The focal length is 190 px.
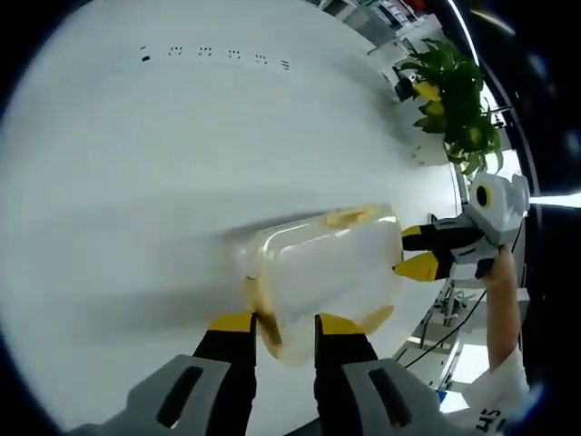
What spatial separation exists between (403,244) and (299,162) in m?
0.171

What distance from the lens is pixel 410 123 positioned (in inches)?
14.57

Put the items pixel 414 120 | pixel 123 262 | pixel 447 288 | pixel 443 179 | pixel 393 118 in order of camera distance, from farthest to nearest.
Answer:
pixel 447 288 > pixel 443 179 > pixel 393 118 > pixel 414 120 > pixel 123 262

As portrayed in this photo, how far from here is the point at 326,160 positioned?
250 millimetres

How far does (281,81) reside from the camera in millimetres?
225

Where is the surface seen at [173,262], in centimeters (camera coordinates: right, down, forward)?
(-10.0, 3.3, 14.6)

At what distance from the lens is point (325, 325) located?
0.096m

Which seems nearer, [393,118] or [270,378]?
[270,378]

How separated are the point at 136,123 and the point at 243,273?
7.55 inches

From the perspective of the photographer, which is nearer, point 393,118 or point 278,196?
point 278,196

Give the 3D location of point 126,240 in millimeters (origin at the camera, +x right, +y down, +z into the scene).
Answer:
(-140, 13, 124)

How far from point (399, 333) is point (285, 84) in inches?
21.60

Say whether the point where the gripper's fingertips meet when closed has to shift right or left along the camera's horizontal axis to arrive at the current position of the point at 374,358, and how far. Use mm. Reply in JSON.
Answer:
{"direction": "right", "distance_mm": 40}

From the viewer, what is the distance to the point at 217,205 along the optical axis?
0.172m

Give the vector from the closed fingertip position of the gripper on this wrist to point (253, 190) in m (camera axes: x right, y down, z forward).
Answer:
(-0.031, -0.086, 0.068)

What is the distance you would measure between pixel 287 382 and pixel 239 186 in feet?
0.820

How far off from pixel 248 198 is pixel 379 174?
0.846 ft

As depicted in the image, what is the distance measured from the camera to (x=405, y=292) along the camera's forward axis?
1.161ft

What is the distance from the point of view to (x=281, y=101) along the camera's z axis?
0.221 meters

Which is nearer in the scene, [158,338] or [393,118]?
[158,338]

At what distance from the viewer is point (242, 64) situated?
19.3 centimetres

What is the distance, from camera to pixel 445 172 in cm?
76.5

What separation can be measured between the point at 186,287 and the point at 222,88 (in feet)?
0.728

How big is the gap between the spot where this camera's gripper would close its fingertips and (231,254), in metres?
0.075

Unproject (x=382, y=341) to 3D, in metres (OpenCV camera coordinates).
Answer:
(0.194, 0.234, 0.303)

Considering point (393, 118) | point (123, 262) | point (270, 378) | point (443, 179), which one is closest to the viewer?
point (123, 262)

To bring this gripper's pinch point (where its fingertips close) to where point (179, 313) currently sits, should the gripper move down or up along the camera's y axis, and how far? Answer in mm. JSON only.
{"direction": "down", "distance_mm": 30}
